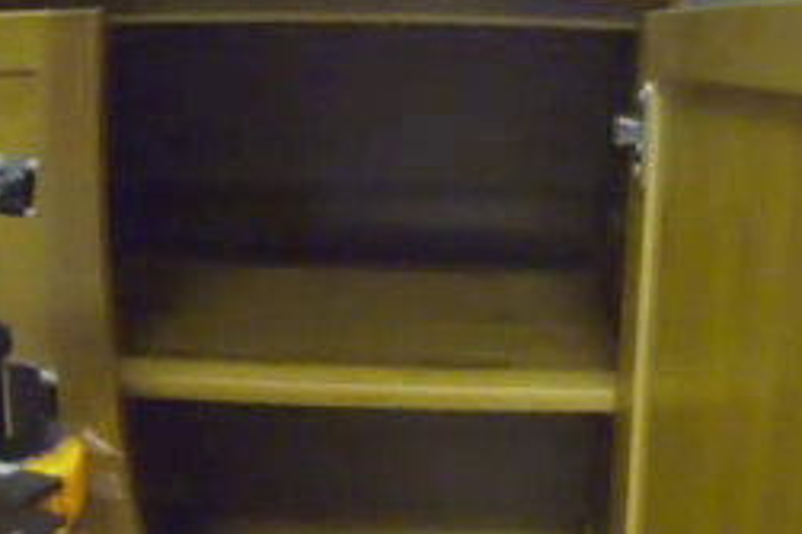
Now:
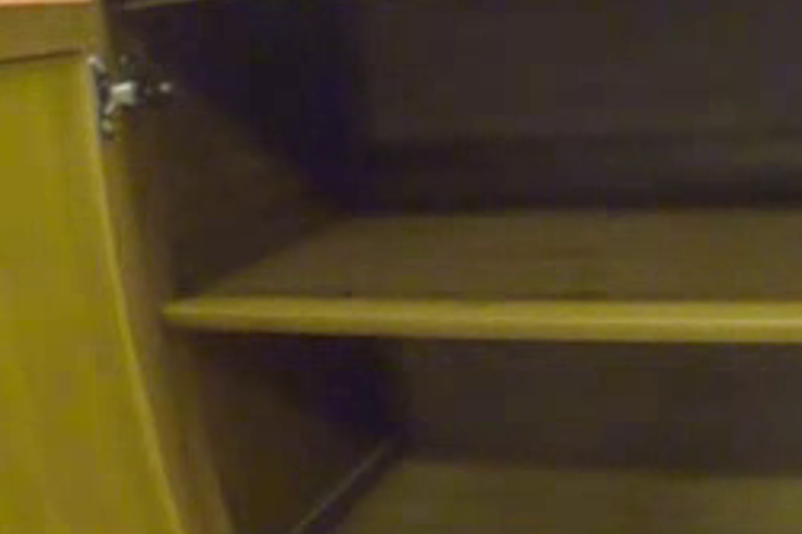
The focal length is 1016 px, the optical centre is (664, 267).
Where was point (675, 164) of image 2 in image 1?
[286, 219]
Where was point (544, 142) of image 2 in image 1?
[160, 192]
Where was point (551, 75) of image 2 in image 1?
[171, 124]
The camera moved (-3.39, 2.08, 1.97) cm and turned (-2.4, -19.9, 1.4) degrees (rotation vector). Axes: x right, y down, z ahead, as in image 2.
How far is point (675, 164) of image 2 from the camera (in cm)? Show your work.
Same point in image 1: (286, 219)
Lens distortion: too large to triangulate
Depth ≈ 85.9 cm
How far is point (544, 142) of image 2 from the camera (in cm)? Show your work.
Same point in image 1: (160, 192)
Lens distortion: too large to triangulate
Depth ≈ 86.2 cm
